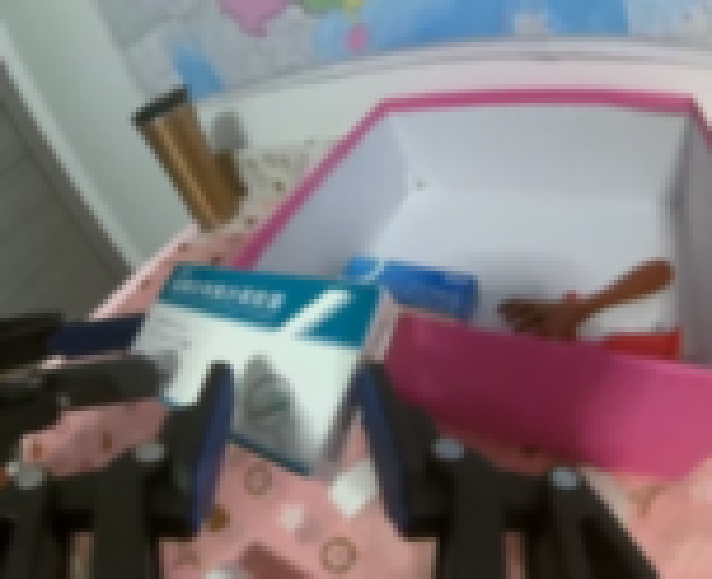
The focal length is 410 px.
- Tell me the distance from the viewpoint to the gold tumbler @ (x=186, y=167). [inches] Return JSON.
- {"estimate_in": 18.5}
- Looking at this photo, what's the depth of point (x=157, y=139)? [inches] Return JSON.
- {"estimate_in": 17.0}
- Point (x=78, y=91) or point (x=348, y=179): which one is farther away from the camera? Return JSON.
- {"estimate": "point (x=78, y=91)"}
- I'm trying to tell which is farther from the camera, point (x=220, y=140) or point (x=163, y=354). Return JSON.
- {"estimate": "point (x=220, y=140)"}
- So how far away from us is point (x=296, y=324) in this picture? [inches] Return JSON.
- {"estimate_in": 5.1}
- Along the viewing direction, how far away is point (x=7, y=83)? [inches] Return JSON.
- {"estimate_in": 32.5}
